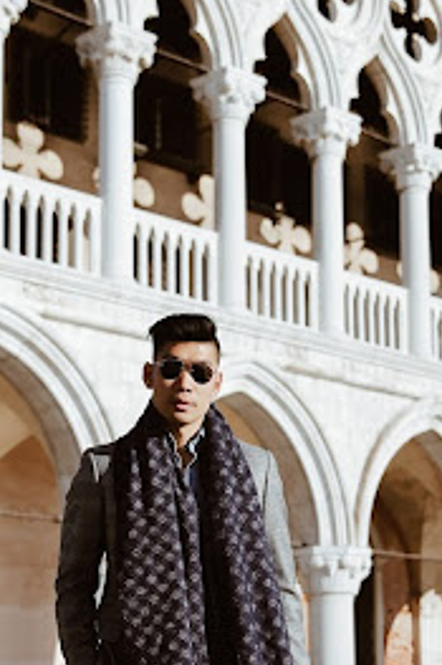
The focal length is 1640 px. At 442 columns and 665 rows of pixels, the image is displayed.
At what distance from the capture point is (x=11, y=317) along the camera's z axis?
1275 cm

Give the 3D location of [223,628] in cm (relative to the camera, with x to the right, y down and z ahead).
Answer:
(1, 58, 318)

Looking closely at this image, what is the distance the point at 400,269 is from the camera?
716 inches

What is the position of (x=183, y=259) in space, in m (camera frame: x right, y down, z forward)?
(-0.33, -0.64, 14.36)

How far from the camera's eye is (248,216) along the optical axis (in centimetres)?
1820

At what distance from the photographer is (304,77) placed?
53.0ft

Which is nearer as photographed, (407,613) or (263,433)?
(263,433)

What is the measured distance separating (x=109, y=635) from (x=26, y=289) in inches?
390

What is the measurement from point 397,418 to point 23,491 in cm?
416

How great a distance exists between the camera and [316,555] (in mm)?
14999

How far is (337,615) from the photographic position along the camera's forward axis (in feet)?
49.1

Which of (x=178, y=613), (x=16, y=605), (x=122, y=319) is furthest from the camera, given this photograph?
(x=16, y=605)

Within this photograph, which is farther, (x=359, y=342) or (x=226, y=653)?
(x=359, y=342)

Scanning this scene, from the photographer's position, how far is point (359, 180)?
64.5 feet

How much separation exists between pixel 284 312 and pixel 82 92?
3.51 m

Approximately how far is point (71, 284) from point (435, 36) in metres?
6.31

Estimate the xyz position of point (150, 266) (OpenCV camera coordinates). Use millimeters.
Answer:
(-639, -589, 14838)

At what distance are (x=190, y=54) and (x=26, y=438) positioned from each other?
455cm

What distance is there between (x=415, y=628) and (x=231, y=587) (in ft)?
57.9

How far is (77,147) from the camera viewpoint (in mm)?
16877

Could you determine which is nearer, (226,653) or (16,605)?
(226,653)

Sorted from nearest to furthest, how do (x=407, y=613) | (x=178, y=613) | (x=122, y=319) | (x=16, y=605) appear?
(x=178, y=613), (x=122, y=319), (x=16, y=605), (x=407, y=613)

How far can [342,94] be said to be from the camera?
16324mm
